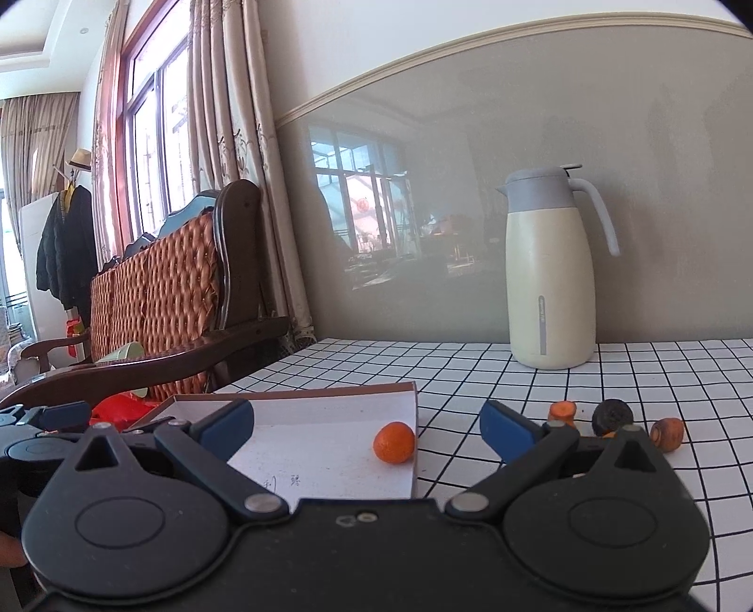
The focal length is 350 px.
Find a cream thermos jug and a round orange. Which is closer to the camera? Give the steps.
Cream thermos jug: pixel (550, 266), depth ≈ 39.8 cm
Round orange: pixel (396, 438), depth ≈ 29.0 cm
Depths: 29.0 < 39.8
Answer: round orange
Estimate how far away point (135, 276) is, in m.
1.05
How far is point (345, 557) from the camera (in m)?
0.04
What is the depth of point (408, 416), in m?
0.37
